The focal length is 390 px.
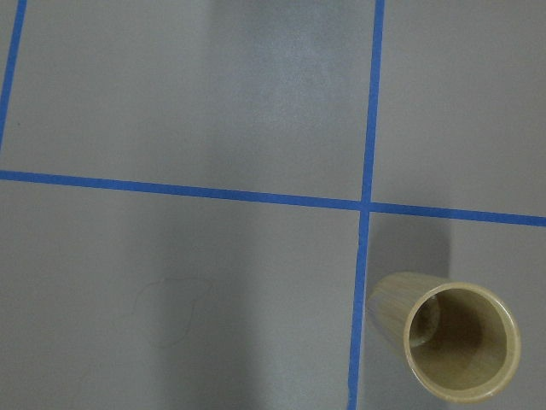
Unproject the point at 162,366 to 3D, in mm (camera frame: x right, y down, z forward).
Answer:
(-112, 163, 397)

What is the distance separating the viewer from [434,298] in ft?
1.283

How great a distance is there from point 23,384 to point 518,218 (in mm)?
532

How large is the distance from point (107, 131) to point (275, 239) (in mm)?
214

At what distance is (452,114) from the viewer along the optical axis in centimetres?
41.8

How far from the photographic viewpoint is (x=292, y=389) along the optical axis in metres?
0.393

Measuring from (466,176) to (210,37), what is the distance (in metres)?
0.311

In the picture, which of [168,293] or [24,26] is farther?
[24,26]

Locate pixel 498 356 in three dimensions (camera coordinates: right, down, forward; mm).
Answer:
(165, 113, 290)

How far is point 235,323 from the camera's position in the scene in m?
0.400

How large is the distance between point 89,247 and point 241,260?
0.520 feet

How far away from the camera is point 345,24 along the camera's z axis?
1.409 feet

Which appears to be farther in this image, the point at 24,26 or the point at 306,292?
the point at 24,26

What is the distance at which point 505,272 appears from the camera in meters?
0.401

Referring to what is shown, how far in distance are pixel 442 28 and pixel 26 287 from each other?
519 mm

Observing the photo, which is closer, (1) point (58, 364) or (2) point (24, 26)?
(1) point (58, 364)

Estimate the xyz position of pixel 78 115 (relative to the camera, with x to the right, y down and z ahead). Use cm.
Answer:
(-21.1, -9.5, 42.4)

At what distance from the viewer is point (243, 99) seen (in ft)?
1.388

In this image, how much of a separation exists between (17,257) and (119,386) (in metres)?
0.171

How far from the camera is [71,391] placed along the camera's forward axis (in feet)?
1.297

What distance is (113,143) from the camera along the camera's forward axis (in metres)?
0.421
